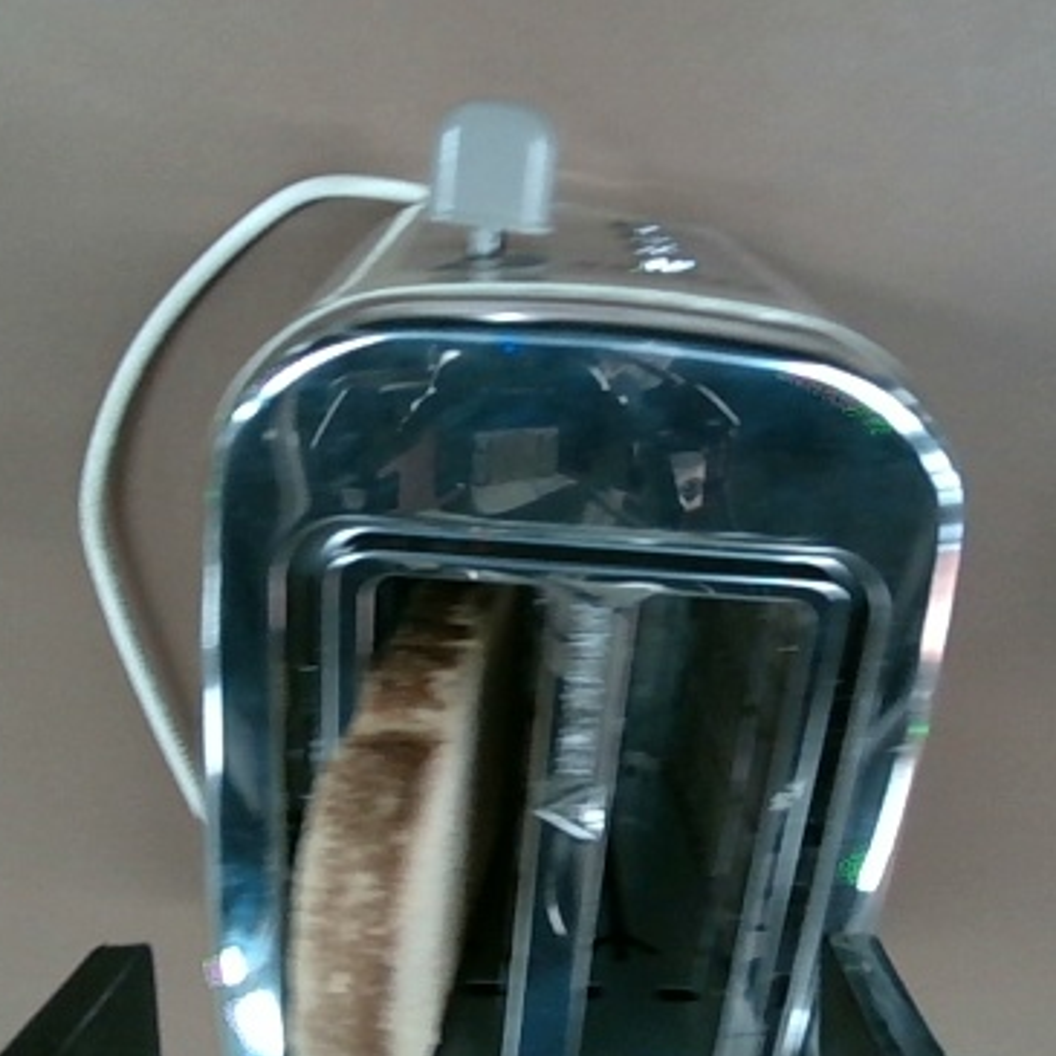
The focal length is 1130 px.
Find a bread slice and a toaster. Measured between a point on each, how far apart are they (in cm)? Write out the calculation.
Bread slice: at (400, 817), depth ≈ 20.1 cm
Toaster: at (574, 406), depth ≈ 20.5 cm
Offset in the image plane ≈ 8.0 cm
Depth offset = 20.5 - 20.1 = 0.4 cm
Straight-line distance = sqrt(offset in the image plane^2 + depth offset^2) = sqrt(8.0^2 + 0.4^2) = 8.0 cm
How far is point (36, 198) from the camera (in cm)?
35.7
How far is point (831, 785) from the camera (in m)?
0.244
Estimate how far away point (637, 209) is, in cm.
36.9
